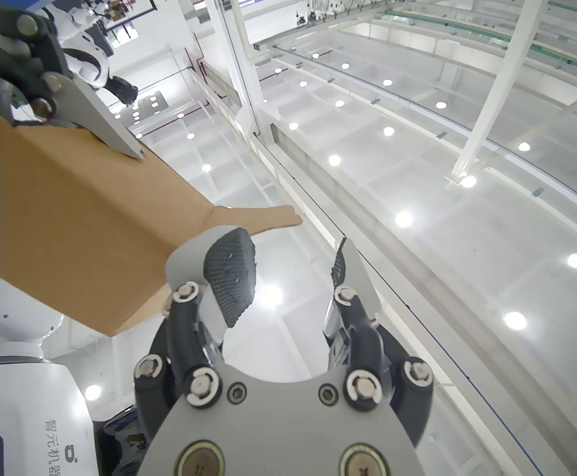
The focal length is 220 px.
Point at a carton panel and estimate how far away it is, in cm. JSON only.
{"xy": [81, 216], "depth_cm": 8.2}
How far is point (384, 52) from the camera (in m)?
5.230
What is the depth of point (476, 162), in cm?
335.4
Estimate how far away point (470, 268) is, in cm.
321.9
